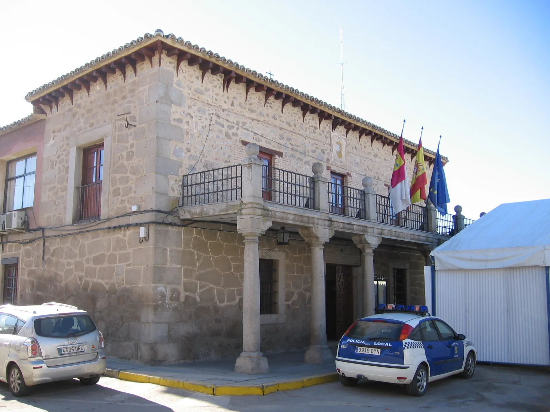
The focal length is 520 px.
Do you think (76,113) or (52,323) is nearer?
(52,323)

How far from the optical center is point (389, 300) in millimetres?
17859

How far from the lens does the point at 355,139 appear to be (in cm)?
1683

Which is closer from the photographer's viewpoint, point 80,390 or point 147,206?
point 80,390

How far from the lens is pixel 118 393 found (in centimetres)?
840

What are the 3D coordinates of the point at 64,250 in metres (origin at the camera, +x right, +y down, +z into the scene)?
(-5.31, 1.13, 13.13)

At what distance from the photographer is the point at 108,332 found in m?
11.6

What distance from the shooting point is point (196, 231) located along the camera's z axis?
11570 millimetres

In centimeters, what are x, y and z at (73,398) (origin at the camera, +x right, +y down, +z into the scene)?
(-311, 298, 804)

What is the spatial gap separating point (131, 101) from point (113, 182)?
192 centimetres

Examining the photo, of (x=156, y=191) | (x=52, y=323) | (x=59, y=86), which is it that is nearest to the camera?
(x=52, y=323)

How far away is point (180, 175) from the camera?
37.9 ft

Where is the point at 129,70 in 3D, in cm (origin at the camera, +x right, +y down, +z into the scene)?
(-338, -315, 1211)

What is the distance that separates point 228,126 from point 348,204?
15.9 feet

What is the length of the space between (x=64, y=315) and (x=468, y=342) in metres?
7.35

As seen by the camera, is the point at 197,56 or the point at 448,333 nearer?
the point at 448,333

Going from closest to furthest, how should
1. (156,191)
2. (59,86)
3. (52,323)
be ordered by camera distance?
(52,323) → (156,191) → (59,86)

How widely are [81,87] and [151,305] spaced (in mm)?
6190

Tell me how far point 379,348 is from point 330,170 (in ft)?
26.3

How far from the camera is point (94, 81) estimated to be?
42.3 ft

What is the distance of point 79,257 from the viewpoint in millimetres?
12609

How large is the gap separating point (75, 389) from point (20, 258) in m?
7.12

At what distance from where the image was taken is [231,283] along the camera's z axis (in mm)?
12258
